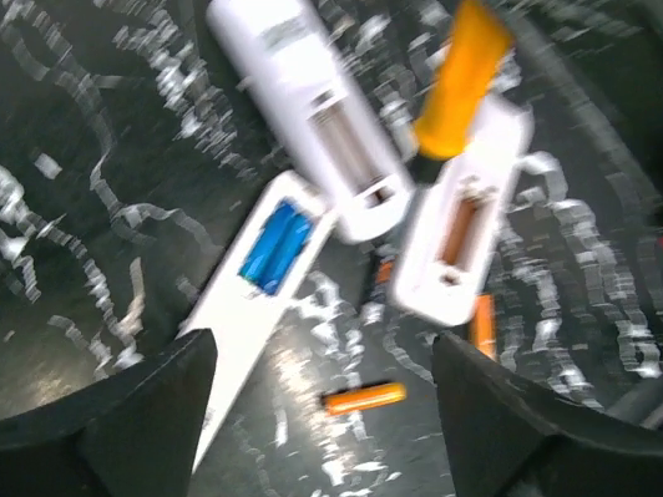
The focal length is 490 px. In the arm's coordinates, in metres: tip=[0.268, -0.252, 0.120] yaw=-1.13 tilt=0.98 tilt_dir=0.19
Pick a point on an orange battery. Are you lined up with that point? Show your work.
Orange battery: pixel (384, 394)
Going straight down, the gripper lands at: (261, 332)
Error right in the picture: about 0.070 m
Error up in the picture: about -0.034 m
Picture right, in the arm's axes = (cos(yaw), sin(yaw)) = (cos(-1.13), sin(-1.13)) = (0.427, -0.904)
Picture up, in the arm's axes = (-sin(yaw), cos(yaw)) = (0.904, 0.427)
Move = error right * picture right + error up * picture up = 0.070 * (0.427, -0.904) + (-0.034) * (0.904, 0.427) = (-0.001, -0.078) m
Target = tip + move = (0.268, -0.252) + (-0.001, -0.078) = (0.267, -0.330) m
Length of the move = sqrt((-0.001)^2 + (-0.078)^2) = 0.078 m
Lined up (within 0.02 m)? 0.078 >= 0.02, so no
